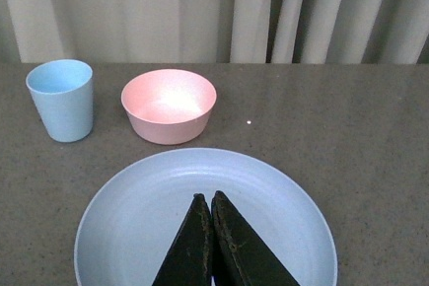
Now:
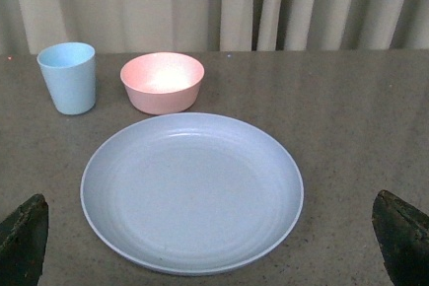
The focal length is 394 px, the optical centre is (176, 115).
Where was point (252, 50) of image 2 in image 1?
[267, 63]
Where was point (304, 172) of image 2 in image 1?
[332, 224]
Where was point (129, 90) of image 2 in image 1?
[131, 116]
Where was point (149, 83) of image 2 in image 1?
[154, 108]
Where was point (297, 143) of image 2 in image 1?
[322, 184]
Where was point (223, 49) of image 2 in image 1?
[234, 61]
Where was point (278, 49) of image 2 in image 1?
[295, 62]
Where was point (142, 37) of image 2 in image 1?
[145, 47]
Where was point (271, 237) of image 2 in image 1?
out of view
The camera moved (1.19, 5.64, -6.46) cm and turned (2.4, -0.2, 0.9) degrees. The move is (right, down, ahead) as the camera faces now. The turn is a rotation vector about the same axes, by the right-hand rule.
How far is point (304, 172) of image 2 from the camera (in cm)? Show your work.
Match in image 1: (332, 224)
Lens distortion: small
With the camera's turn undone = (332, 224) rotated by (-2.4, 0.2, -0.9) degrees = (337, 240)
Shift in y = 240 - 172 = 68 px
Pixels from centre = 240 - 115 = 125 px
Depth = (focal length * move down - pixels from centre * move ahead) / shift = (394 * 5.64 - 125 * (-6.46)) / 68 = (2222.16 - (-807.5)) / 68 = 3029.66 / 68 = 44.6 cm
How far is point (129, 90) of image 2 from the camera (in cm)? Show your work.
Match in image 1: (131, 116)
Lens distortion: small
With the camera's turn undone = (131, 116) rotated by (-2.4, 0.2, -0.9) degrees = (132, 133)
Shift in y = 133 - 90 = 43 px
Pixels from centre = 133 - 115 = 18 px
Depth = (focal length * move down - pixels from centre * move ahead) / shift = (394 * 5.64 - 18 * (-6.46)) / 43 = (2222.16 - (-116.28)) / 43 = 2338.44 / 43 = 54.4 cm
